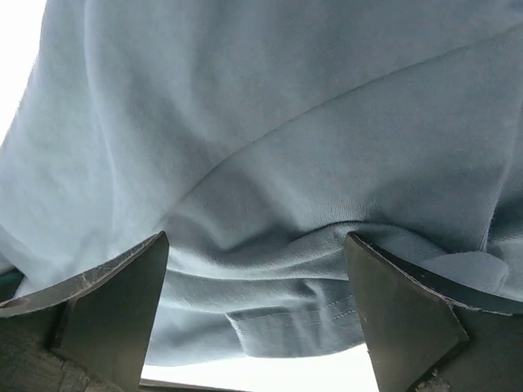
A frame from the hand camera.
Forward distance along the gripper's axis, fingertips to the slate blue-grey cloth t-shirt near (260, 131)?
A) 4.0 centimetres B) 2.2 centimetres
Answer: B)
Sideways distance, fingertips to the slate blue-grey cloth t-shirt?
Answer: 0.2 centimetres right
